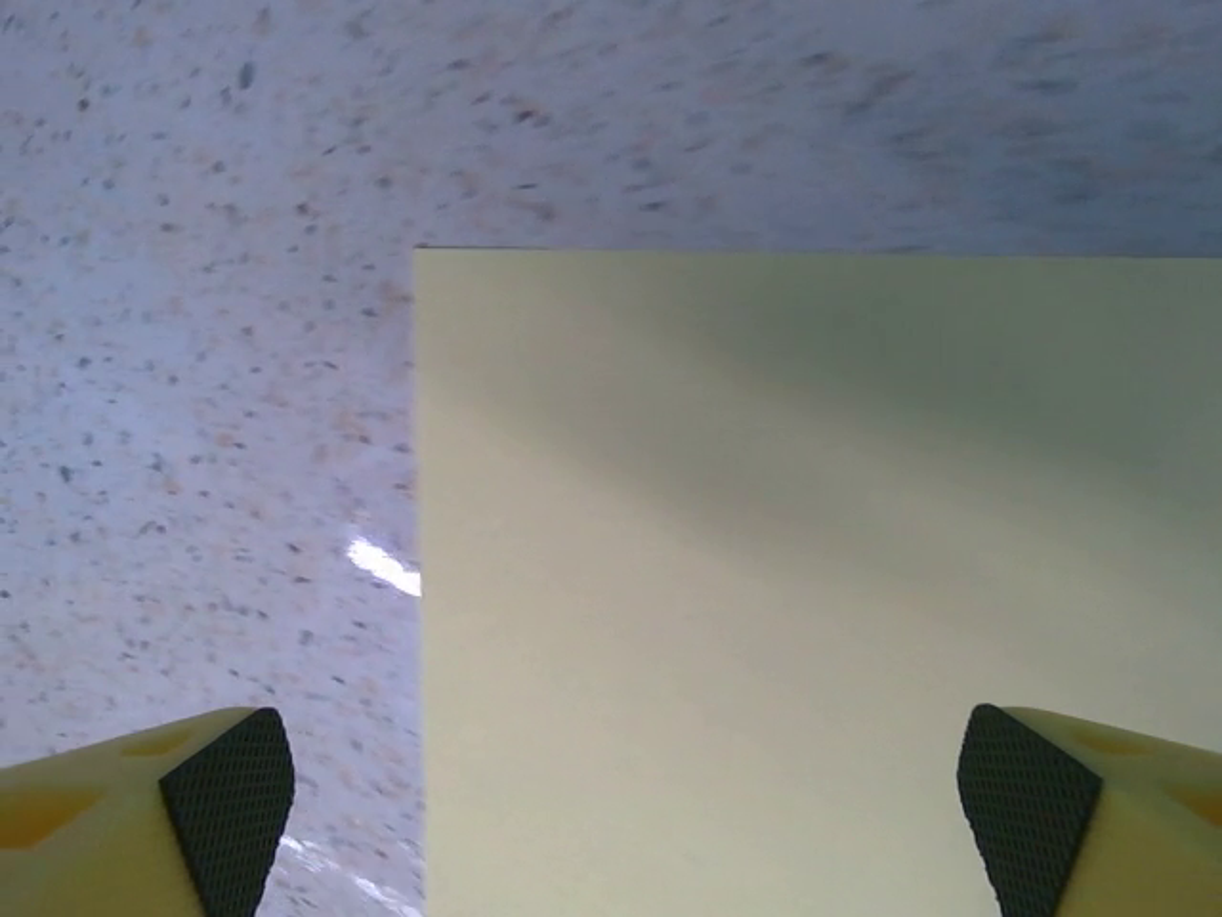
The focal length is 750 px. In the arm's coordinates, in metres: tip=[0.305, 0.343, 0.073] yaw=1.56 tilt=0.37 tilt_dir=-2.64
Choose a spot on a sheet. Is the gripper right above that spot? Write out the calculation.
Sheet: pixel (821, 574)
Spot straight below the gripper: (681, 586)
Gap right in the image ≈ 0.028 m
Gap up in the image ≈ 0.004 m
Image right, in the arm's axes = (cos(yaw), sin(yaw)) = (cos(1.56), sin(1.56)) = (0.011, 1.000)
Image up, in the arm's axes = (-sin(yaw), cos(yaw)) = (-1.000, 0.011)
Move = gap right × image right + gap up × image up = 0.028 × (0.011, 1.000) + 0.004 × (-1.000, 0.011) = (-0.004, 0.028) m
New position = tip + move = (0.305, 0.343) + (-0.004, 0.028) = (0.301, 0.371) m
Length of the move = √((-0.004)² + 0.028²) = 0.028 m
Lined up (within 0.02 m)? 0.028 ≥ 0.02, so no
